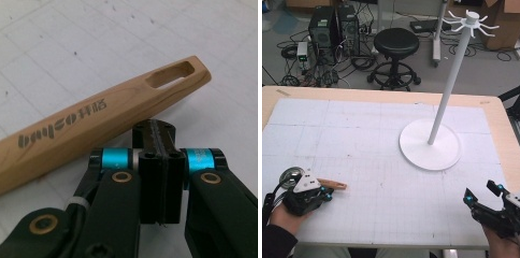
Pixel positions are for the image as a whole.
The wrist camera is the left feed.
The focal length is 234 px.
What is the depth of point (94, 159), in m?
0.08
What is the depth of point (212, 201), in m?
0.06
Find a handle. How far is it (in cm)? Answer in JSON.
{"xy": [79, 129], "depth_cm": 9.9}
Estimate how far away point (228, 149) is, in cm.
11.6
